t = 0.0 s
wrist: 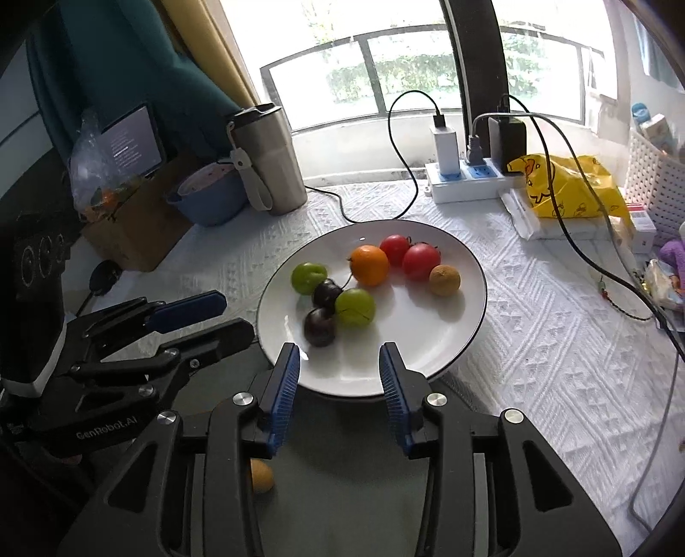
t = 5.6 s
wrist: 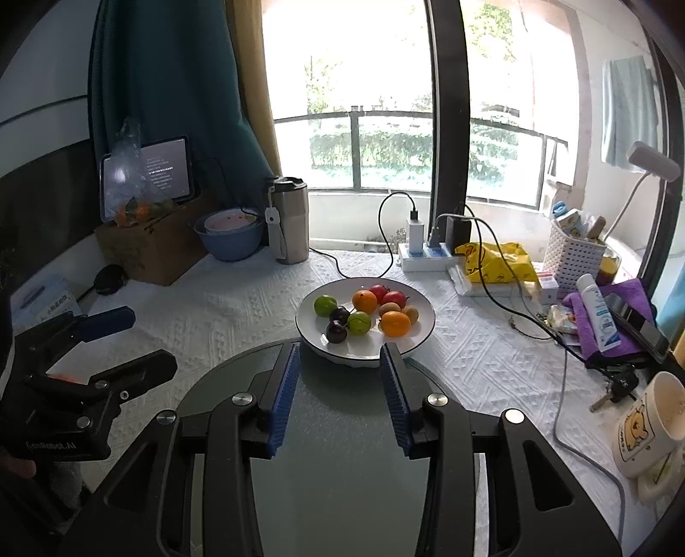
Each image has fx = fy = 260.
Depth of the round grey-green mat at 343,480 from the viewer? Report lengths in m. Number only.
0.177
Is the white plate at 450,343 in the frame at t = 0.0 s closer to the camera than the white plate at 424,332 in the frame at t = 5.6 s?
Yes
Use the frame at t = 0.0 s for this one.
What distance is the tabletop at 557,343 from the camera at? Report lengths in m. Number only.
0.140
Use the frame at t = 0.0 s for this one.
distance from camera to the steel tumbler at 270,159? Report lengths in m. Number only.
0.318
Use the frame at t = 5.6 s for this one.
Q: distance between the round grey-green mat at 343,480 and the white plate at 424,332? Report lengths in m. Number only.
0.193
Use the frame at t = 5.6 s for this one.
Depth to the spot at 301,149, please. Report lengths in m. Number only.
1.869
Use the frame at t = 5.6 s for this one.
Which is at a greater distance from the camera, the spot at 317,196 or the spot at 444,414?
spot at 317,196
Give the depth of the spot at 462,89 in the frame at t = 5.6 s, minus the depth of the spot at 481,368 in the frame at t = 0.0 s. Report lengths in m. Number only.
0.219
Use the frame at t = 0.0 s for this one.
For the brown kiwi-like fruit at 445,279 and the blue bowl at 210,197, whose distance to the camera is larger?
blue bowl
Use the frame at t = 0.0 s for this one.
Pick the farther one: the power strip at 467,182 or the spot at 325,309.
power strip at 467,182
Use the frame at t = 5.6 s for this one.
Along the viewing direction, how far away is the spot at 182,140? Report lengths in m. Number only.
0.497
